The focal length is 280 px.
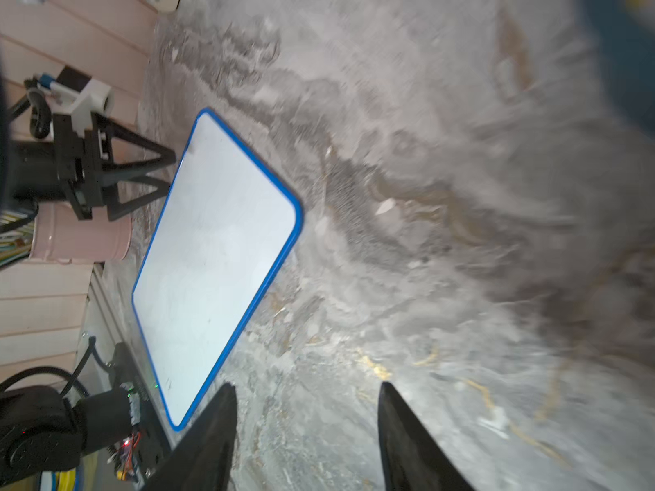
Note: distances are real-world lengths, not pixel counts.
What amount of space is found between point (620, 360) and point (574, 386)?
1.9cm

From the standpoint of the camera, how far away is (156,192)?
341mm

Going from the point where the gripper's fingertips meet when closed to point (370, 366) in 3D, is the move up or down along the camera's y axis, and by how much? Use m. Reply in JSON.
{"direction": "down", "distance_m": 0.024}

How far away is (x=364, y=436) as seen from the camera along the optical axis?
0.18m

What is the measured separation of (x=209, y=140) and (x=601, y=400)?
13.90 inches

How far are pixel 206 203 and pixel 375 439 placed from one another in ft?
0.86

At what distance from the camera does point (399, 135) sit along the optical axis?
177 millimetres

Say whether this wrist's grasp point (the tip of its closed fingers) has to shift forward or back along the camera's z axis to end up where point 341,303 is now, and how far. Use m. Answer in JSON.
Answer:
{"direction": "forward", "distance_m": 0.101}

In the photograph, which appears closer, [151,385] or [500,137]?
[500,137]

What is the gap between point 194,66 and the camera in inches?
13.21

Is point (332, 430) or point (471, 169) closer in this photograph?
point (471, 169)

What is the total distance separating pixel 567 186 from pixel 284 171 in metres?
0.18

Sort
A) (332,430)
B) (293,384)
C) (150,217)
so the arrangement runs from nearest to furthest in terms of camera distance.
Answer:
(332,430) → (293,384) → (150,217)

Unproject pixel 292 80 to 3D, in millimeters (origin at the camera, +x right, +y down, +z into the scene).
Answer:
(-30, -133, 234)

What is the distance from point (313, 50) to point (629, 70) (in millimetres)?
188

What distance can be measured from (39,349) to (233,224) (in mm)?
580

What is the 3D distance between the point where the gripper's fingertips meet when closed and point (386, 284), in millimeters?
97

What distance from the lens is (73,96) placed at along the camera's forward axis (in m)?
0.26

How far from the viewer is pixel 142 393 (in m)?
0.35

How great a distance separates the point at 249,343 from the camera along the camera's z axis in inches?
9.89

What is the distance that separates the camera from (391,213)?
17.8cm

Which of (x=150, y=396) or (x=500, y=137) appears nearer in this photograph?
(x=500, y=137)

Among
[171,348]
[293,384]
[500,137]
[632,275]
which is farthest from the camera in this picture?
[171,348]

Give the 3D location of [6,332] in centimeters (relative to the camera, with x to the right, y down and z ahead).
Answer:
(-58.9, 14.9, 46.4)

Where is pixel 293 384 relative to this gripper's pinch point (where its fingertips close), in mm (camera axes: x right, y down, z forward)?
(-21, 53, 122)

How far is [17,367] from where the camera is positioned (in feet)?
1.63

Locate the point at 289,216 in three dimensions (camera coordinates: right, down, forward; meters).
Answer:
(-0.033, -0.023, 0.229)
